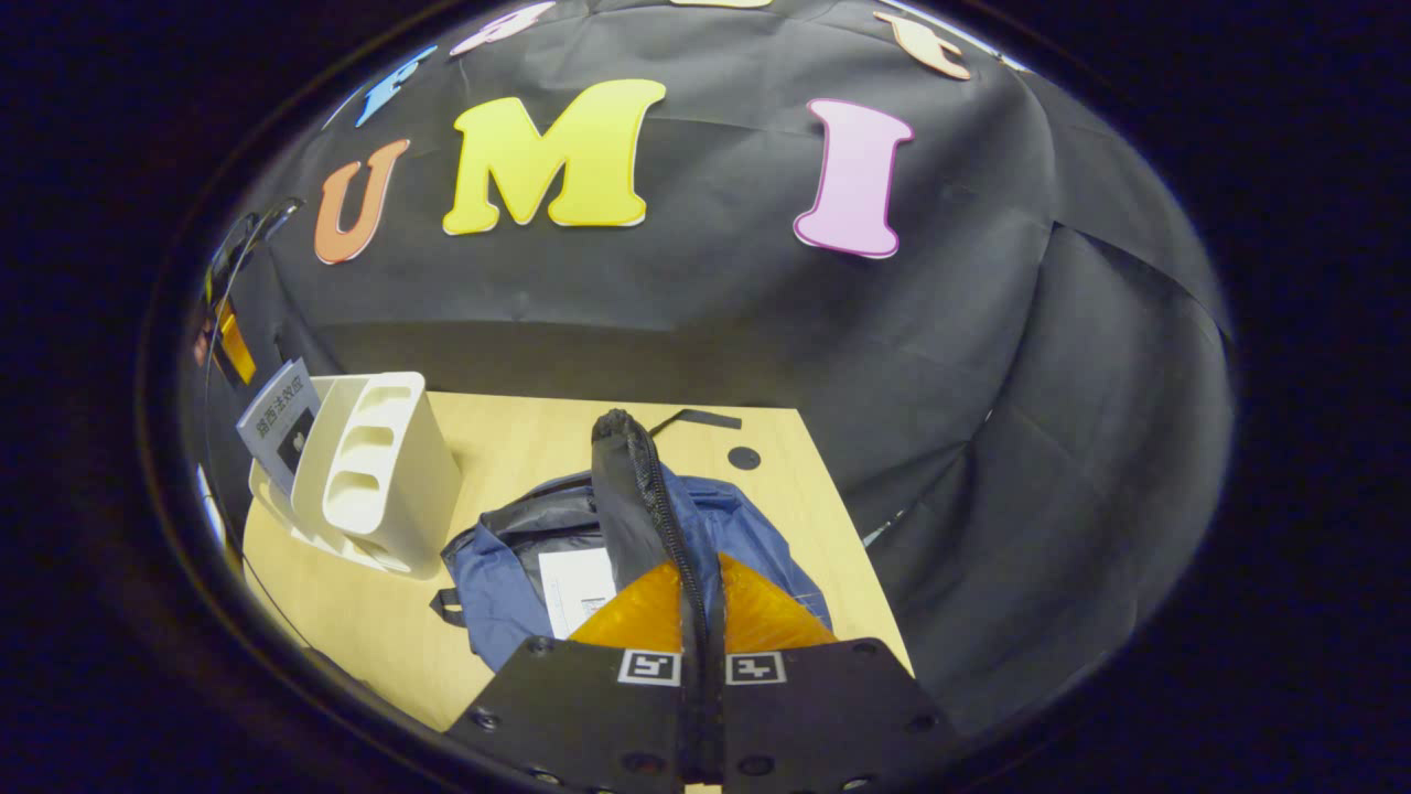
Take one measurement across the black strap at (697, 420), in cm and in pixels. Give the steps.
True span ≈ 14.5 cm
Endpoints: (660, 423), (737, 417)
Span in the image = sqrt((737 - 660)^2 + (423 - 417)^2) = 77 px
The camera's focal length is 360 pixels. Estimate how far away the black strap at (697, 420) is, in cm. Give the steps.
Distance = focal length * true span / span in the image = 360 * 14.5 / 77 = 67.8 cm
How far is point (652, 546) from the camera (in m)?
0.148
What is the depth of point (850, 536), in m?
0.469
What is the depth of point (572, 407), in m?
0.655
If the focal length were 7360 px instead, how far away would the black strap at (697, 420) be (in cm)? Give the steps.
Distance = focal length * true span / span in the image = 7360 * 14.5 / 77 = 1386.0 cm
